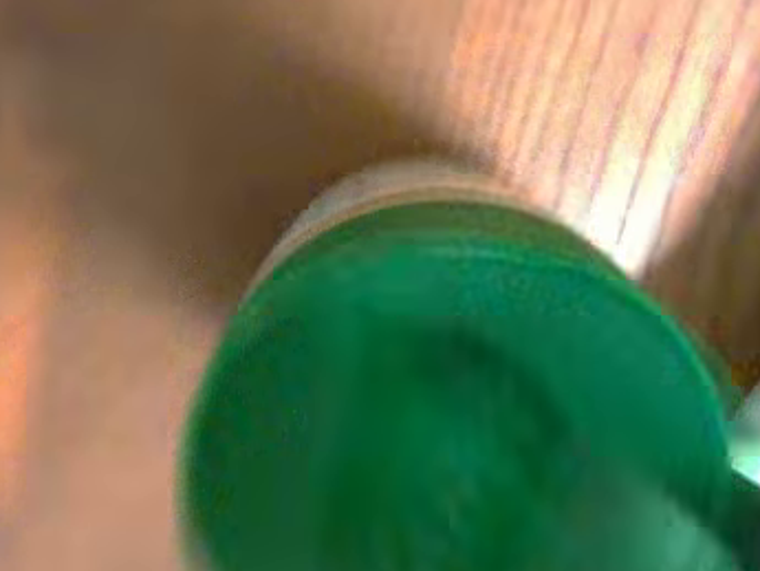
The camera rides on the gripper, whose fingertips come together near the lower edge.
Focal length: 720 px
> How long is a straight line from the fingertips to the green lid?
11 mm in a straight line.
